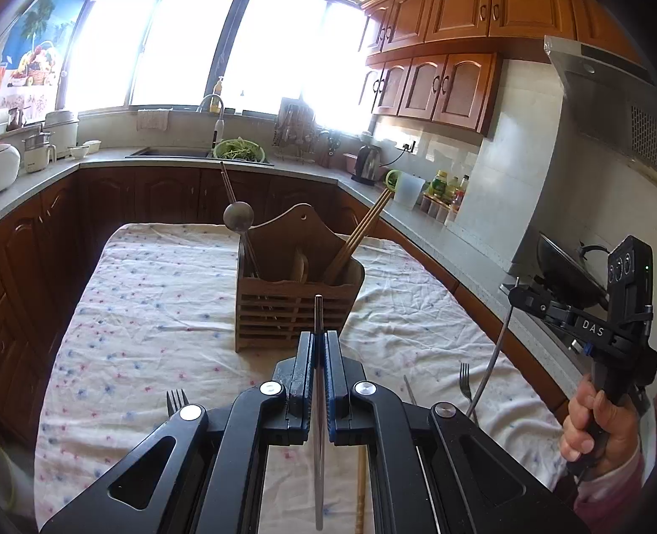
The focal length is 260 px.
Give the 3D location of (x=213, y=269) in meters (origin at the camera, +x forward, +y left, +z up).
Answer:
(0.456, 0.215, -0.005)

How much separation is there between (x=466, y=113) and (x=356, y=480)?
126.6 cm

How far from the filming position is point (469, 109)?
861 millimetres

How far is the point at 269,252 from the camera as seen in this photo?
32.3cm

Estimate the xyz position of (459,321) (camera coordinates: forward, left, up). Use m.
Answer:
(0.525, -0.297, -0.120)

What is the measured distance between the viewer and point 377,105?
1473mm

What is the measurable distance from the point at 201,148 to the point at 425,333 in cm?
167.0

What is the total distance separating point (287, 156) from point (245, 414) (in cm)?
173.8

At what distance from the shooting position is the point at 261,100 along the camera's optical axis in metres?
1.58

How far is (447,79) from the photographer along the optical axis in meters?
0.92

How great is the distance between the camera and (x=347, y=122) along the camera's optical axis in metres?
1.90

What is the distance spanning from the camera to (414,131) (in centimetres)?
156.8

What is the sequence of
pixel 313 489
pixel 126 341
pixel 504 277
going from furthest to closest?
pixel 504 277
pixel 126 341
pixel 313 489

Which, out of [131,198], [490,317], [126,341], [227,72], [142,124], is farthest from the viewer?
[227,72]

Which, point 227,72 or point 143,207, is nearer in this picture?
point 143,207

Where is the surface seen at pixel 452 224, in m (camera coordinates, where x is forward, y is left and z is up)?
(1.066, -0.558, 0.192)

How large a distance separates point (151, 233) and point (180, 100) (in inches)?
62.60

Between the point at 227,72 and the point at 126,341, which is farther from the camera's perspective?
the point at 227,72

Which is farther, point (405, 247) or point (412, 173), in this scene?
point (412, 173)

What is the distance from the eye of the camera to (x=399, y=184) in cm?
116.0

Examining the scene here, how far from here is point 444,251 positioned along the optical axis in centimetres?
76.6

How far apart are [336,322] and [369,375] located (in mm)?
94

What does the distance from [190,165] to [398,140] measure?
1442 millimetres
